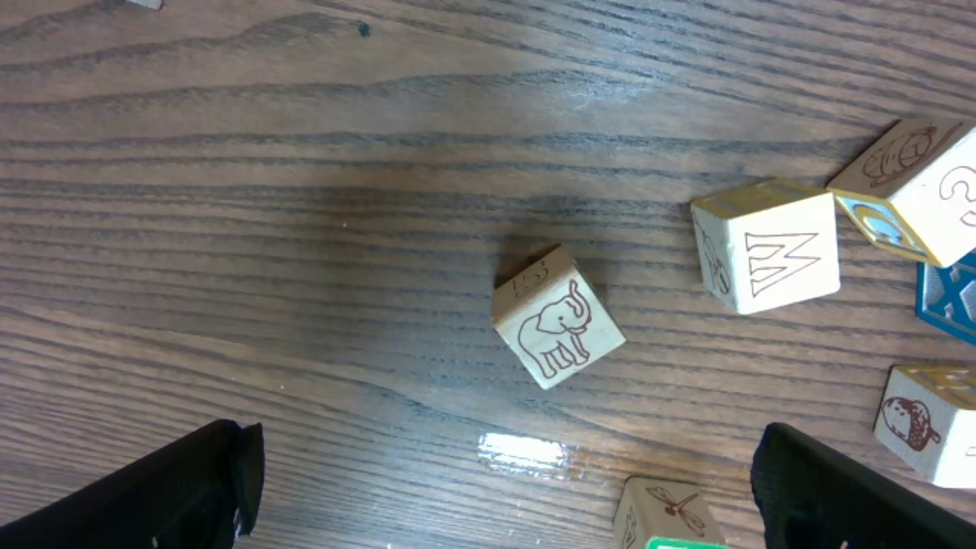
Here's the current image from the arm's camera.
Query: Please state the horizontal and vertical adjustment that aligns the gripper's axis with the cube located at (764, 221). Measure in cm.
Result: 7.9 centimeters right and 2.5 centimeters up, then it's aligned.
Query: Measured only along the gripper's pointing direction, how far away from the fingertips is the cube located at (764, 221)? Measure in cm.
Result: The cube located at (764, 221): 6.2 centimeters.
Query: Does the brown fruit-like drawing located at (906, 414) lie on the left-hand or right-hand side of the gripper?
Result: Looks like right.
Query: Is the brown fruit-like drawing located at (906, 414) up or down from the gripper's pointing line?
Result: In gripper coordinates, the vertical direction toward the brown fruit-like drawing located at (906, 414) is down.
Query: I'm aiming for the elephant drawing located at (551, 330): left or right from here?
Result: Should be right.
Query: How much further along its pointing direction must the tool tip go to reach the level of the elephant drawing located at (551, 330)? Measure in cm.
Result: 5.6 centimeters more.
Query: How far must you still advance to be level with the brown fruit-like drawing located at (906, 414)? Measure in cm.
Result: 6.7 centimeters forward.
